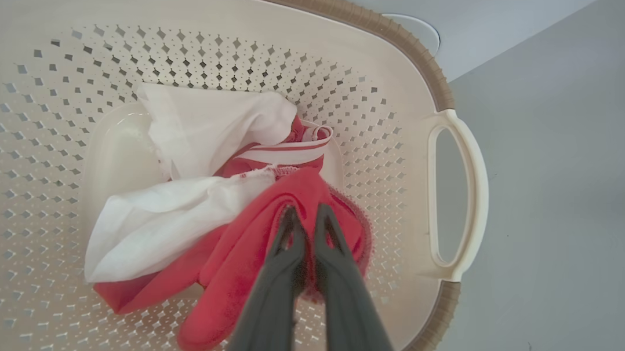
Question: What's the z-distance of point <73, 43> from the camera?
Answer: The depth is 21.2 centimetres.

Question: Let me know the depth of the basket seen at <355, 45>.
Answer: I'd say 20.7 centimetres.

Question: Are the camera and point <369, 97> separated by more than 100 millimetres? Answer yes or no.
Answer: Yes

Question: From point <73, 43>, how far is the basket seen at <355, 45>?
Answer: Just about 21.7 centimetres.

